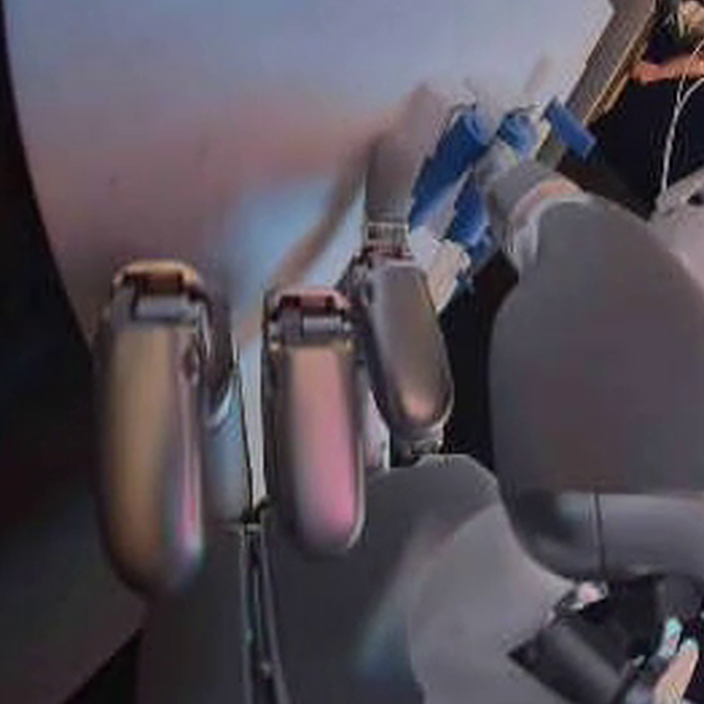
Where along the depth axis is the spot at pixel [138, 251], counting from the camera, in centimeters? That's 7.5 cm.
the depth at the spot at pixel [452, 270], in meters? 0.326 m, roughly.
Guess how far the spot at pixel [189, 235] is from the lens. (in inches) Roughly 3.3 in from the viewpoint.
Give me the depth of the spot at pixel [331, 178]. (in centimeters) The spot at pixel [331, 178] sits about 10.9 cm away.
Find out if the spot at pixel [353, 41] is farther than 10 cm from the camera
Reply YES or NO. NO
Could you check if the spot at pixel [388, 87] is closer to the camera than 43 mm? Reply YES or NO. NO
